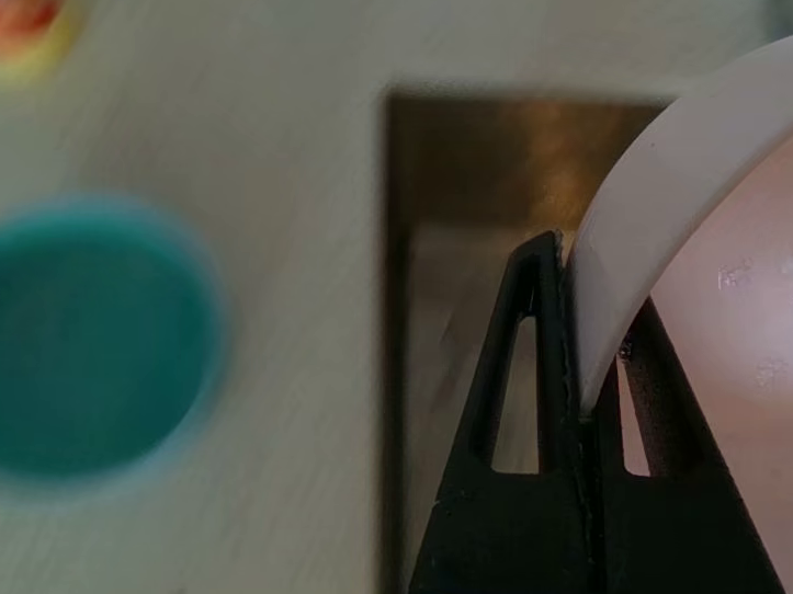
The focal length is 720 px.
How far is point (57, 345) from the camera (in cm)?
31.7
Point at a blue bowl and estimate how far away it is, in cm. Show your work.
Pixel: (64, 334)
Endpoints: (32, 210), (96, 473)
Apparent size = √((96 - 32)² + (473 - 210)²) = 271 px
Physical size ≈ 11.9 cm
Distance = focal length × physical size / apparent size = 720 × 11.9 / 271 = 31.6 cm
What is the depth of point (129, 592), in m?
0.30
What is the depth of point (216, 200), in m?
0.35
